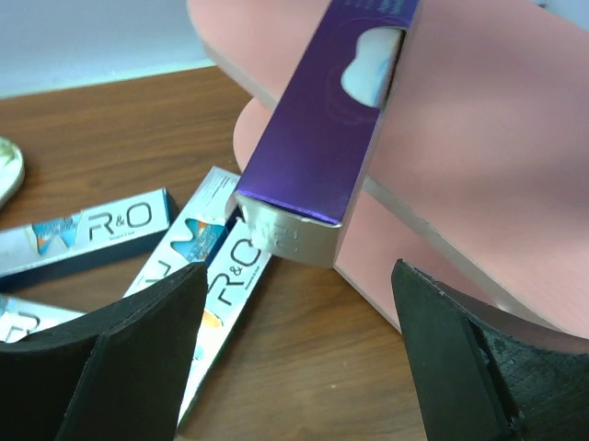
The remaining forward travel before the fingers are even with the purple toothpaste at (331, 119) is 4.0 centimetres.
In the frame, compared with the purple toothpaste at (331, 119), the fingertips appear lower.
